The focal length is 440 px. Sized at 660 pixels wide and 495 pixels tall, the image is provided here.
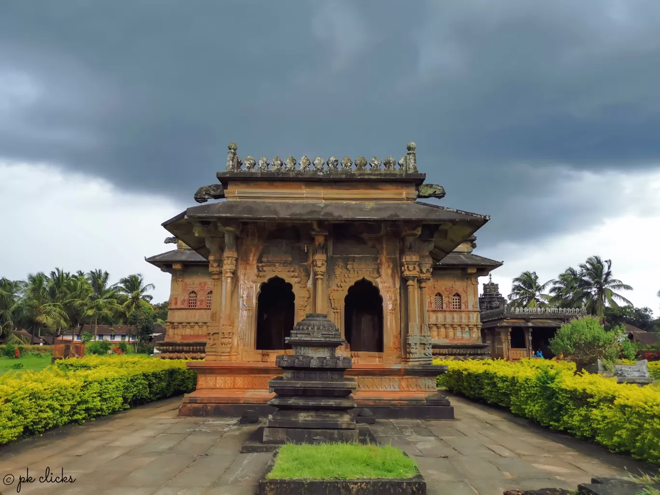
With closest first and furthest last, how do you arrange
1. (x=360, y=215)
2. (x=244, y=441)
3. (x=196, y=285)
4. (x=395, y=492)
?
(x=395, y=492) < (x=244, y=441) < (x=360, y=215) < (x=196, y=285)

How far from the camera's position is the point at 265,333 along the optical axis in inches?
606

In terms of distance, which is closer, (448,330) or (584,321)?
(584,321)

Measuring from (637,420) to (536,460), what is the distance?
158 cm

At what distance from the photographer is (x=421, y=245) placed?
12086 millimetres

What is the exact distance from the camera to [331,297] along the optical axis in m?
11.9

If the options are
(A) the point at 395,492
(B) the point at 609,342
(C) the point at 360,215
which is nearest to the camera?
(A) the point at 395,492

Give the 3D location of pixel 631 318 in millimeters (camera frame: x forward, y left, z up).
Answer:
(71938, -49388, -11665)

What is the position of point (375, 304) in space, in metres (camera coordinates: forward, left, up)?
(15.35, -1.59, -2.00)

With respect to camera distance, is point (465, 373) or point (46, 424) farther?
point (465, 373)

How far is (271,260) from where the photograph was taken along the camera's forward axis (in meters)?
12.1

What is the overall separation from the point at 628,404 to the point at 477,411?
5.62m

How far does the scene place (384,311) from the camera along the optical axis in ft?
39.2

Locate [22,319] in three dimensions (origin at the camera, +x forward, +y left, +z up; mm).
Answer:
(48688, 34122, -7948)

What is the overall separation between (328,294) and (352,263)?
3.61ft

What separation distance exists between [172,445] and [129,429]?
2036mm

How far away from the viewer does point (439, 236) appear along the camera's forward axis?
12523mm

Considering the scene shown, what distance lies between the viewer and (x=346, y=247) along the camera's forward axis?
485 inches

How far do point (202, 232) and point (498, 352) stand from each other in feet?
95.1

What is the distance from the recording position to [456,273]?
26.0 meters

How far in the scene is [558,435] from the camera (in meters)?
8.79

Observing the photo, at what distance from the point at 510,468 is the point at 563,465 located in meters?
0.87

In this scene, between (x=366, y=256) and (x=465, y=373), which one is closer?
(x=366, y=256)
